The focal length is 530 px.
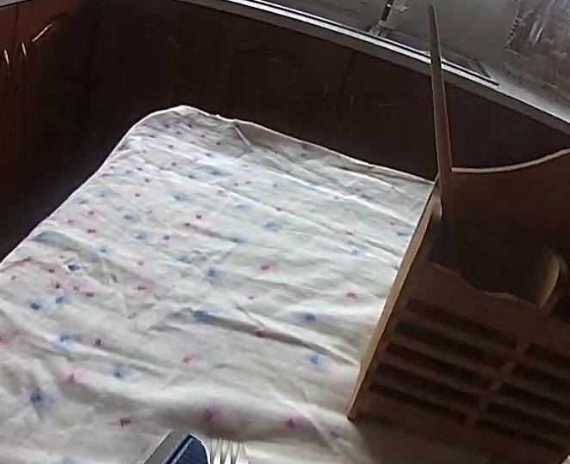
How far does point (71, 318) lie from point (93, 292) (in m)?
0.030

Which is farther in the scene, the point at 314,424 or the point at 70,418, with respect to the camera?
the point at 314,424

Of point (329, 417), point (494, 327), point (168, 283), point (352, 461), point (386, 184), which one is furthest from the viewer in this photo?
point (386, 184)

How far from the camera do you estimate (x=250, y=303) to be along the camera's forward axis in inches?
14.65

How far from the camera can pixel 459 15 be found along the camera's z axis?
1600mm

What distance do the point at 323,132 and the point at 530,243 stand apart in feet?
3.585

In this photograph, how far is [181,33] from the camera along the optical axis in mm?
1287

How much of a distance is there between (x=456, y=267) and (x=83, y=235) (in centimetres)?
27.5

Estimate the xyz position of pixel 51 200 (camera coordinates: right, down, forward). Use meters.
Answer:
(-0.684, -0.104, 1.439)

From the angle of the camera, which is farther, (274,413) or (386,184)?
(386,184)

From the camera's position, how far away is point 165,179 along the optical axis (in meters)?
0.495

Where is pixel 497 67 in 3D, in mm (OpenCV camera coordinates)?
(667, -555, 1574)

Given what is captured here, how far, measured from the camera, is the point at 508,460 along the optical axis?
0.287m

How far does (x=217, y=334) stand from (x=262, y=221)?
15.6 centimetres

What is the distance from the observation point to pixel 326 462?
0.886 feet

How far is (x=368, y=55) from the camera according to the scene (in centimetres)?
122.0

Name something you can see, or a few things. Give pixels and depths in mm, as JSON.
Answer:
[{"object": "floral cloth", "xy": [100, 310], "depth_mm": 330}]

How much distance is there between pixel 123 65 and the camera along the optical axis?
1357 millimetres
